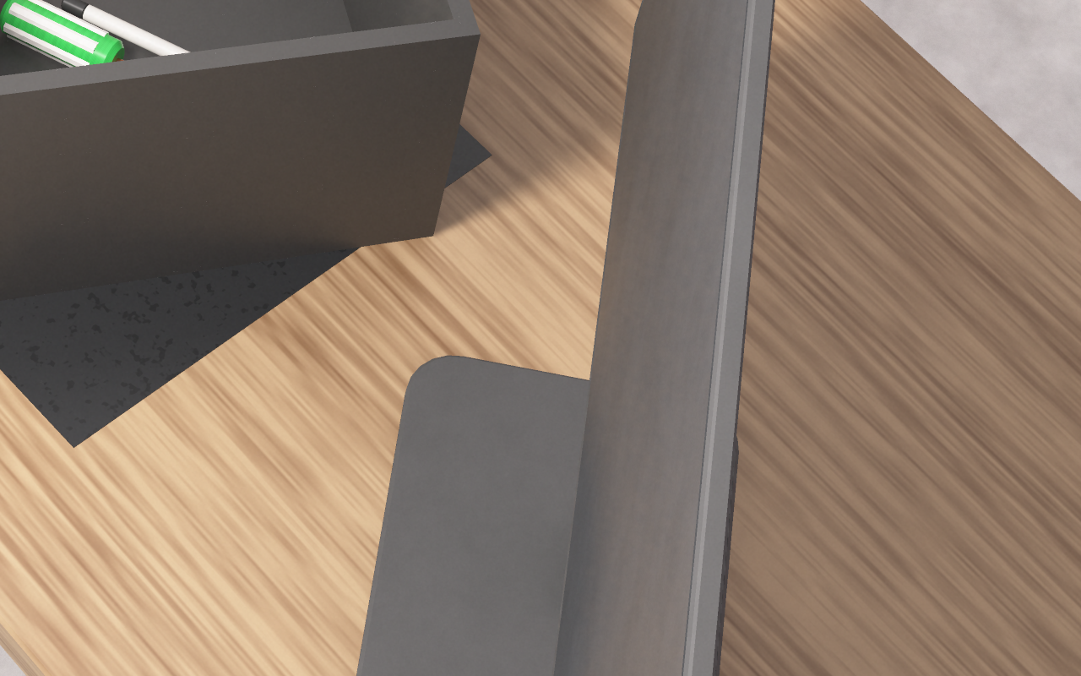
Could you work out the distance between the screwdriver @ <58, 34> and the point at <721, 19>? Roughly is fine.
~0.5 m
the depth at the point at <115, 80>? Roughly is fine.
~1.1 m
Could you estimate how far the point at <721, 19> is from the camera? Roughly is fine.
~0.9 m
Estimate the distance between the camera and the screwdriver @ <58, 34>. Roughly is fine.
~1.3 m
